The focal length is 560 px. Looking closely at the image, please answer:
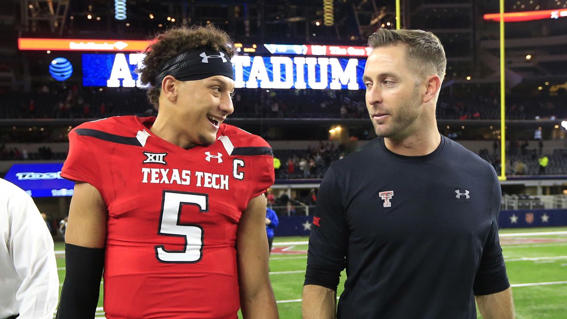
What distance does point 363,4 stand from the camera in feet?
130

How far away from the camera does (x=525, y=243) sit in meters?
15.8

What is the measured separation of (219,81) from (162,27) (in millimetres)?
33406

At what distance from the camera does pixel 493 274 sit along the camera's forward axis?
84.2 inches

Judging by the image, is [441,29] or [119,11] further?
[441,29]

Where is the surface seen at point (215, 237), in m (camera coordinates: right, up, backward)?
(-0.24, -0.27, -1.98)

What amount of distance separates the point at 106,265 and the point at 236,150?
0.63 metres

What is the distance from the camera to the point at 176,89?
210cm

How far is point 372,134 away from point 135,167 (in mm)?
33785

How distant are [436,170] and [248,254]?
0.77 metres

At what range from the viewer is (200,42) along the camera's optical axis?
214 cm

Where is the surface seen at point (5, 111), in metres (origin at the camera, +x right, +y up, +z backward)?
(-14.03, 2.40, -28.38)

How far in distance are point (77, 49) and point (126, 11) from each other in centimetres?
553

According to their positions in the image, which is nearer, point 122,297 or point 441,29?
point 122,297

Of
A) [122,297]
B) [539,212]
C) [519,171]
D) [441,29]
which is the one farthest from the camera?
[441,29]

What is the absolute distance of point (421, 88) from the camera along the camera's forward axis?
210cm

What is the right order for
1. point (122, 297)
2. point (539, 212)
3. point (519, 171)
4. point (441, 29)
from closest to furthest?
point (122, 297) → point (539, 212) → point (519, 171) → point (441, 29)

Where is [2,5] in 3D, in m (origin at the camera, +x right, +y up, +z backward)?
(-16.60, 9.12, -33.19)

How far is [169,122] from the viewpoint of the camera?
211 centimetres

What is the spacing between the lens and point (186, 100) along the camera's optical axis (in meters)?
2.08

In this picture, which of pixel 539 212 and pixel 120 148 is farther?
pixel 539 212

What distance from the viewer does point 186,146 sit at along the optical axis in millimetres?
2121

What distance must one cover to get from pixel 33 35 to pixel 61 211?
10.5 m
